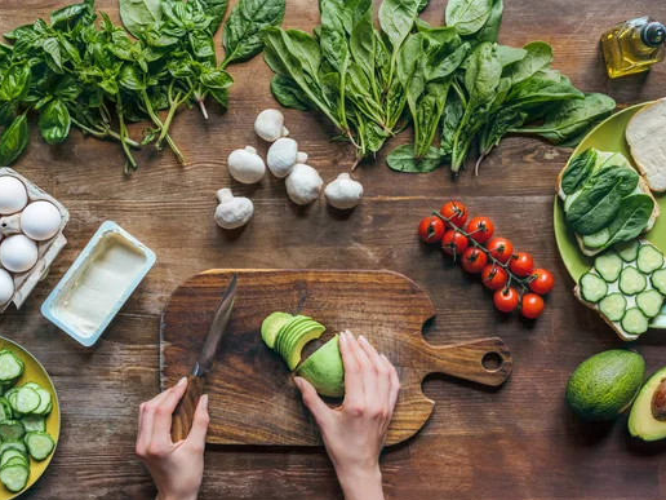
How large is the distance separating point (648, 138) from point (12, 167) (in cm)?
208

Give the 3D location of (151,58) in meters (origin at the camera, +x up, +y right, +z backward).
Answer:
(0.60, -0.57, -2.14)

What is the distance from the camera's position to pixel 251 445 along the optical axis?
7.27ft

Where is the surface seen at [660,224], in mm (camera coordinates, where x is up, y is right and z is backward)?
(85, 1076, -2206)

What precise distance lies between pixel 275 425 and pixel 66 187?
1039 mm

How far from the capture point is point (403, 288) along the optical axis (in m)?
2.19

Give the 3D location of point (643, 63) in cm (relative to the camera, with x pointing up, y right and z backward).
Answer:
(60, 100, -217)

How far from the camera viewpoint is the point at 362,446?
2082mm

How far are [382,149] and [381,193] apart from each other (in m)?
0.15

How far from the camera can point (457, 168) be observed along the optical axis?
2.21 metres

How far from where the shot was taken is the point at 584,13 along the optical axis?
7.40 feet

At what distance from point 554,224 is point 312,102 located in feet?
2.87

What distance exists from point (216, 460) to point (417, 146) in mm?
1215

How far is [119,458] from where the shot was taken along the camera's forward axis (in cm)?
226

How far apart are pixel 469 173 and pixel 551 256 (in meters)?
0.39

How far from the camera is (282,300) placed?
7.22 ft

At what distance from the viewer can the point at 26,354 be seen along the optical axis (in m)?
2.18

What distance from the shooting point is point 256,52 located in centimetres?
223
